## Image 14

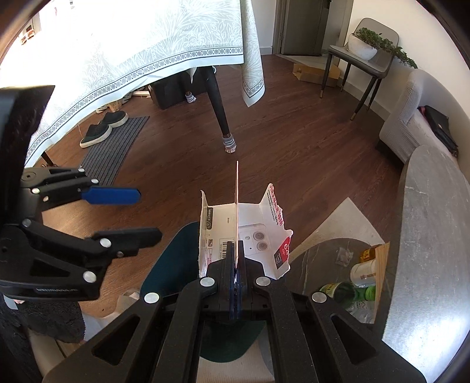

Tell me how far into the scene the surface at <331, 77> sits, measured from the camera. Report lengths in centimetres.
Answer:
Estimated at 114.5 centimeters.
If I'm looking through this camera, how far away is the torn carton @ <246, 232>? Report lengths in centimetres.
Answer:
The torn carton @ <246, 232> sits about 14.9 centimeters away.
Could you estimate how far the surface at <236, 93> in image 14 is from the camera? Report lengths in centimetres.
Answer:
106.9 centimeters.
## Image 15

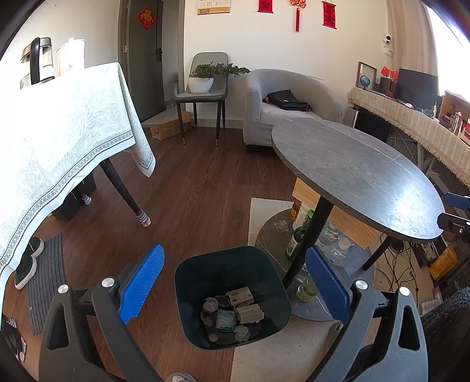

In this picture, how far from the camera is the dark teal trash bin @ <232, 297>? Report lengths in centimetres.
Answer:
The camera is 53.2 centimeters from the dark teal trash bin @ <232, 297>.
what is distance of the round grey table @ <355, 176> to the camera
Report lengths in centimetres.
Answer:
Maybe 24.6 centimeters.
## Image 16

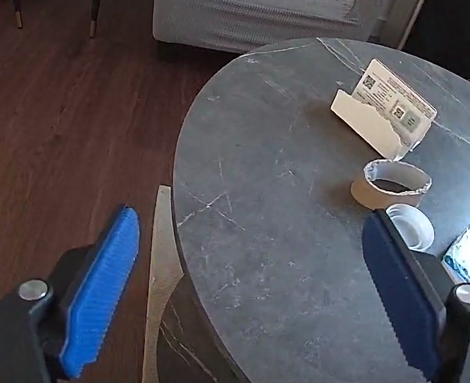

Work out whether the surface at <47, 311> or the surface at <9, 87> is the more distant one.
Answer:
The surface at <9, 87> is deeper.
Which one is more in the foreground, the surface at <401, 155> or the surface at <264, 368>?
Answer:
I'd say the surface at <264, 368>.
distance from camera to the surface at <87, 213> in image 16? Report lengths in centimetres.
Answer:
About 81.5 centimeters from the camera.
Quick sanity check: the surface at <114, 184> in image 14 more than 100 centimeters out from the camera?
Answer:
Nope
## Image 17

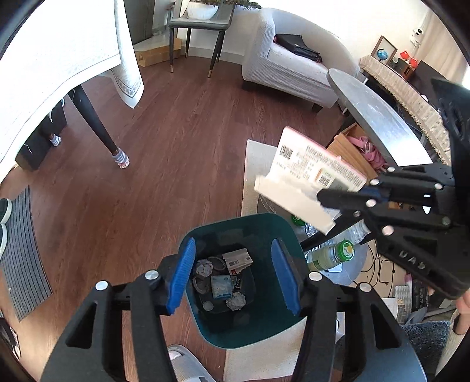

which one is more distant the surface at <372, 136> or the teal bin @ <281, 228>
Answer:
I think the teal bin @ <281, 228>.
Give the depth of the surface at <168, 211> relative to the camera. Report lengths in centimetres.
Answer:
Its depth is about 59.2 centimeters.
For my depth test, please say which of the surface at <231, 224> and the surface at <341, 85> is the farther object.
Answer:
It's the surface at <231, 224>.
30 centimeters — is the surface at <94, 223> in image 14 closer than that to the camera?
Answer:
Nope
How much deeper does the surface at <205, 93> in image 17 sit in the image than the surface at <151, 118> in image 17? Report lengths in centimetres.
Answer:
The surface at <205, 93> in image 17 is 19.9 centimeters farther back.
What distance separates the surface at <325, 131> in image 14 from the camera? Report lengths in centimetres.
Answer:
I'd say 89.0 centimeters.
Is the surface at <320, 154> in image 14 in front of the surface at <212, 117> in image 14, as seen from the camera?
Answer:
Yep
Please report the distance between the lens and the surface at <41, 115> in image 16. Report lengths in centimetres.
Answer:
Looks like 95.7 centimeters.
